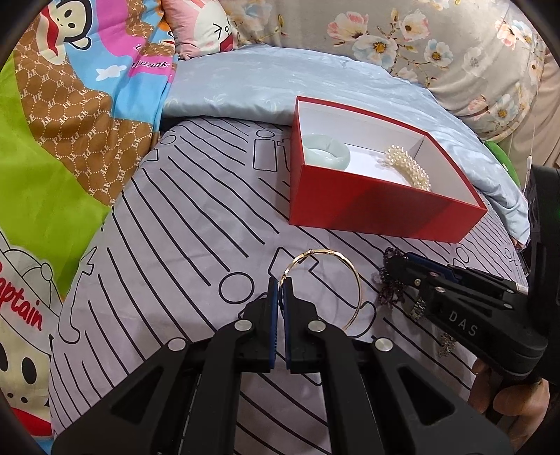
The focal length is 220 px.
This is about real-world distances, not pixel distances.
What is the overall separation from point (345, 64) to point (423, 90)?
453 millimetres

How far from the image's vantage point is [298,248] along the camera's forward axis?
0.587ft

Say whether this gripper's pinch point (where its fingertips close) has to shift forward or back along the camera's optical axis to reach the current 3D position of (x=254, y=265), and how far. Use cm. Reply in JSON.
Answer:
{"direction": "forward", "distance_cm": 3.2}

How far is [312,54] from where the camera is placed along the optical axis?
72.7 cm

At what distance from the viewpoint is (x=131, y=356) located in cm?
10.1

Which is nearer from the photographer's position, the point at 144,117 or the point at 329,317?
the point at 329,317

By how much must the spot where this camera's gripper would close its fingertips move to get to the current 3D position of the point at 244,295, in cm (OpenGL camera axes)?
(-2.5, -1.4, -1.6)

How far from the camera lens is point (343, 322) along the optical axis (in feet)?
0.471

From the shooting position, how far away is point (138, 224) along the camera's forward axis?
167mm

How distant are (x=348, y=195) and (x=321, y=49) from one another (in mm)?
1013

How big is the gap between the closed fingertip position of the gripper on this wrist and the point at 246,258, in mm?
45

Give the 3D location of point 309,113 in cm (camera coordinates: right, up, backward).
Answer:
(4.2, 16.3, -27.5)

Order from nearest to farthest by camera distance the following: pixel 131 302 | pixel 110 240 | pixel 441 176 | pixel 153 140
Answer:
pixel 131 302
pixel 110 240
pixel 441 176
pixel 153 140

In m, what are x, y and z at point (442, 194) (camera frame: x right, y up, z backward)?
(0.236, 0.048, -0.245)

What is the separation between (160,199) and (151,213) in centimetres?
1.9

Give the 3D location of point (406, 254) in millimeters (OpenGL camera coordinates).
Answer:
(114, -24, -169)

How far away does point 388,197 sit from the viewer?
160 mm

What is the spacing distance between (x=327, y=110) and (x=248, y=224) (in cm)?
20.7

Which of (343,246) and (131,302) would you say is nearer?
(131,302)

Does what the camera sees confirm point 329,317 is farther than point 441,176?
No

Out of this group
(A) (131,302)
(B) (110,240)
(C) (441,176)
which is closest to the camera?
(A) (131,302)

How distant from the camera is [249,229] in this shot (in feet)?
0.600

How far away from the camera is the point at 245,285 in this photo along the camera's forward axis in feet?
0.498

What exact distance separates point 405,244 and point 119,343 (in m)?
0.270

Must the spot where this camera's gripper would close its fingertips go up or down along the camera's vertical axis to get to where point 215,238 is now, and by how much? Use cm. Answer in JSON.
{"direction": "up", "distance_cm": 2.6}

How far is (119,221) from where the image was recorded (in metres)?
0.164

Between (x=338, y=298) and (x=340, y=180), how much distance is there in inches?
3.52
